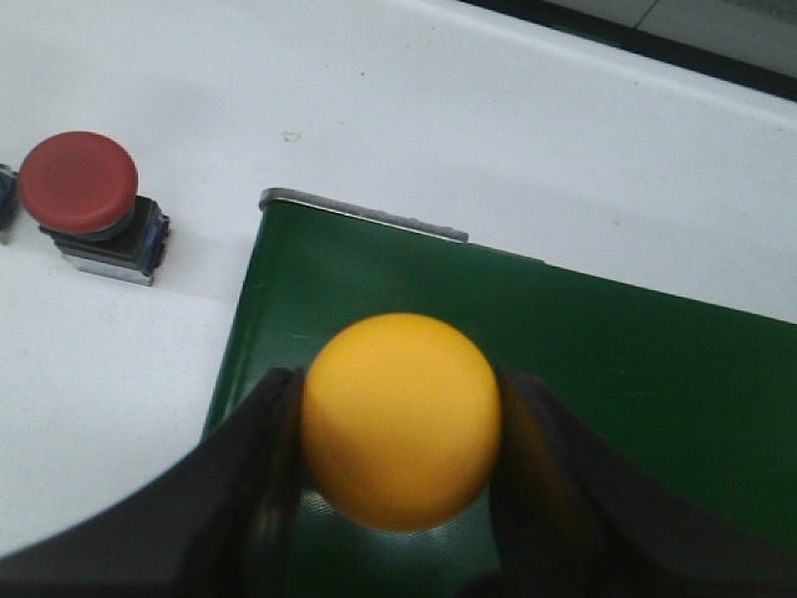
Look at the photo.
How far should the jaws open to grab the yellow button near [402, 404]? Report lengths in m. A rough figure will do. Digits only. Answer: 0.04
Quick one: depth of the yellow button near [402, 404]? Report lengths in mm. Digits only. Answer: 114
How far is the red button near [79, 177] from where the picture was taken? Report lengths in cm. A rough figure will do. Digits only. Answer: 21
